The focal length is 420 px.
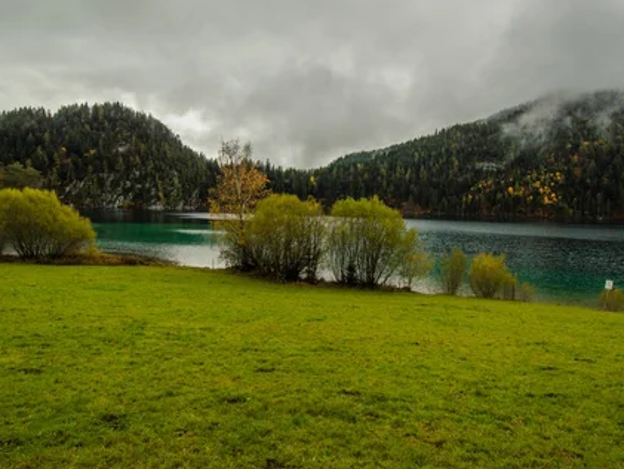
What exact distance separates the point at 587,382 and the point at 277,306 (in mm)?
16469

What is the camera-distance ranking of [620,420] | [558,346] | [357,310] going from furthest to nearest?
[357,310]
[558,346]
[620,420]

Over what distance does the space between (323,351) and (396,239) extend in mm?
25071

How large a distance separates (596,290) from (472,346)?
1856 inches

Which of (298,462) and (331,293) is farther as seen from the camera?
(331,293)

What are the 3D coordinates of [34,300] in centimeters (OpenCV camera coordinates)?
(-1582, 378, 2384)

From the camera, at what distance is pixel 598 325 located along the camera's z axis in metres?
24.6

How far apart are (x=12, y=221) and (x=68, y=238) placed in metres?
5.87

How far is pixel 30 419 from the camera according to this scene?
994 centimetres

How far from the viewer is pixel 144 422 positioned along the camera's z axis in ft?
32.9

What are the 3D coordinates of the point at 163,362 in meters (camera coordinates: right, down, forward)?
(-5.03, 4.37, 14.22)

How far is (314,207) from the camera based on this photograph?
41.0 metres

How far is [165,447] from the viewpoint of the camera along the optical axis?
8954 millimetres

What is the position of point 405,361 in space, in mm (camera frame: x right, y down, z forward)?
(3474, 4714, 15506)

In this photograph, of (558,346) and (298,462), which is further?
(558,346)

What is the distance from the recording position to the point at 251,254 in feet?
142

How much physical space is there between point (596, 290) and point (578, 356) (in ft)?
149

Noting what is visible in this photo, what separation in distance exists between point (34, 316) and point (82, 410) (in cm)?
1196

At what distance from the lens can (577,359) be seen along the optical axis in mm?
16722

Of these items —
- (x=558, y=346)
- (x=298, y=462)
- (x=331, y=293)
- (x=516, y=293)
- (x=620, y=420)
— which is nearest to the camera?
(x=298, y=462)

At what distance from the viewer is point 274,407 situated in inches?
434

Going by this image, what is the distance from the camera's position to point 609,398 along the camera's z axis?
41.2 ft
